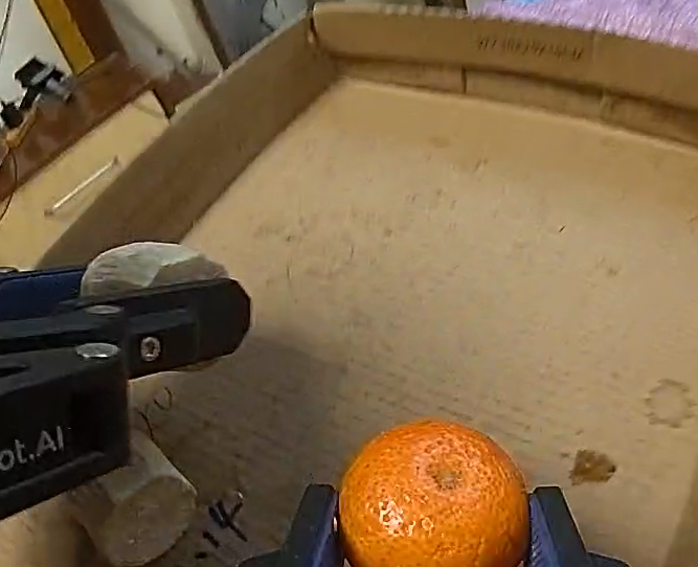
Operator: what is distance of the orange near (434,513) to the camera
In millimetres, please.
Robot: I'd say 103 mm.
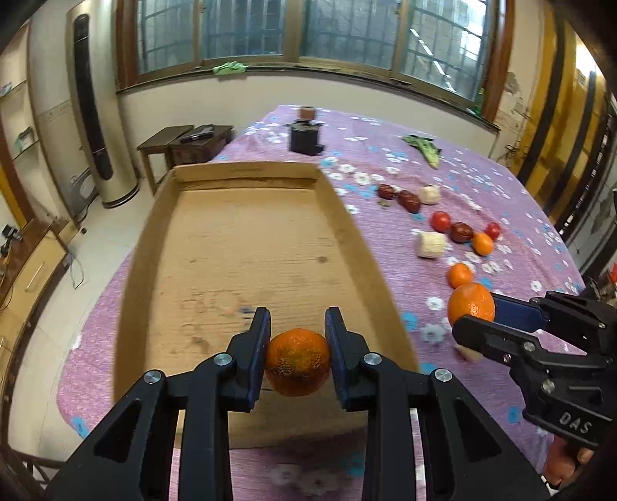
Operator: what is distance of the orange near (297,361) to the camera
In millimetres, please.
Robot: I'd say 93 mm.
